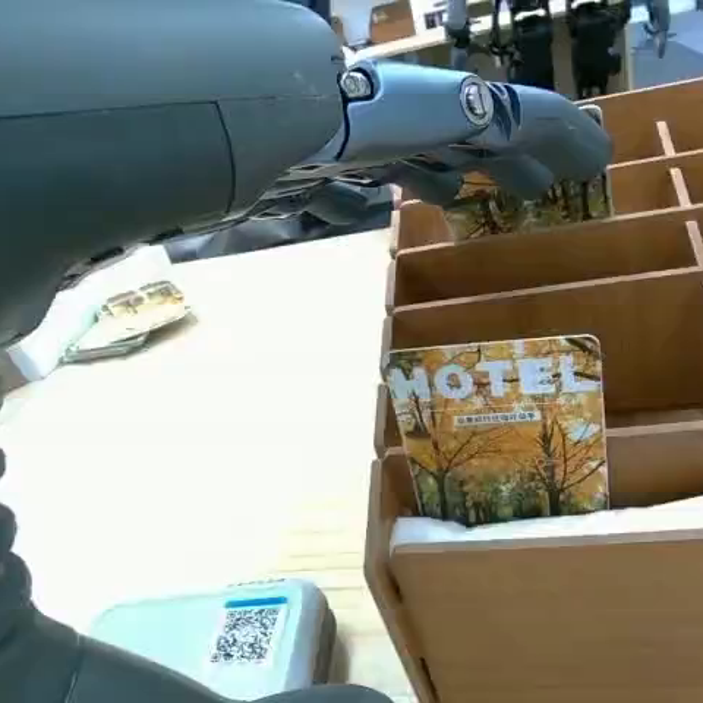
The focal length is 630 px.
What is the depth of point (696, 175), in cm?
21.5
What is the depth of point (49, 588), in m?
0.267
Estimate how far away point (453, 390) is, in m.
0.162
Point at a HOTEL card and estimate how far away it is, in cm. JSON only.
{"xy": [498, 429], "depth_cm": 16.6}
